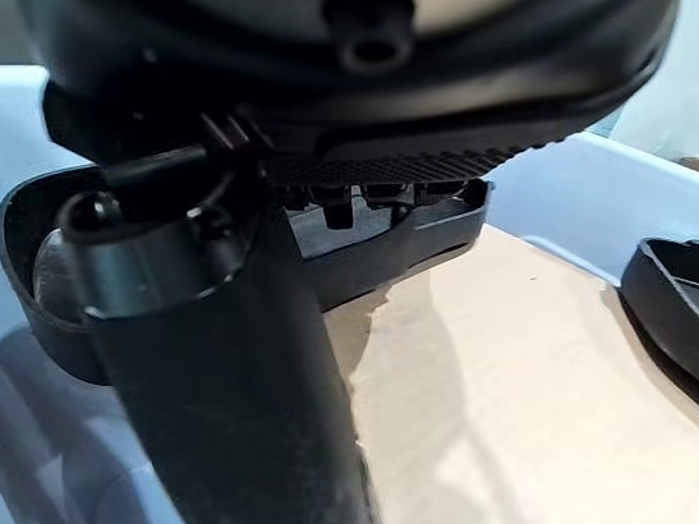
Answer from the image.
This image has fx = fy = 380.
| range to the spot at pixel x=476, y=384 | 14 cm. |
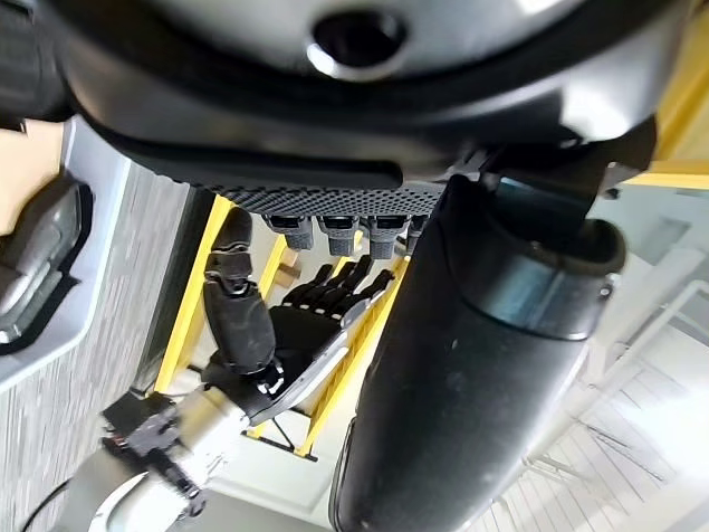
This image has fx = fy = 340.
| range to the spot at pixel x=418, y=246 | 7 cm. |
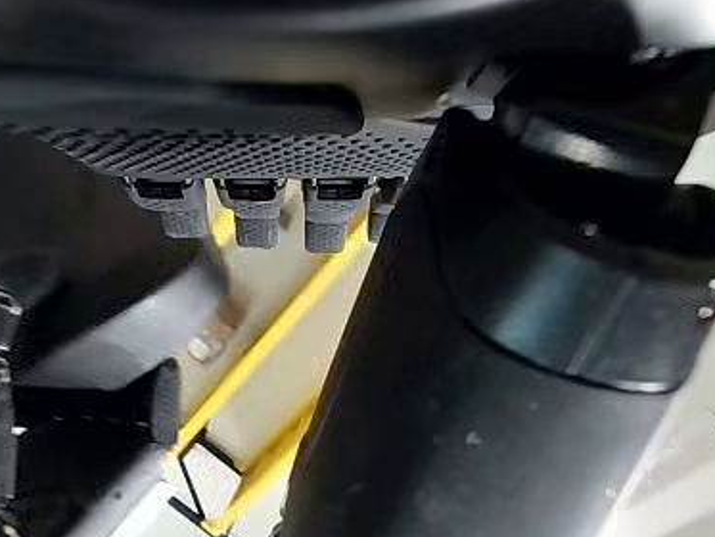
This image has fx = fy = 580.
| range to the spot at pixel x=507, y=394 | 6 cm. |
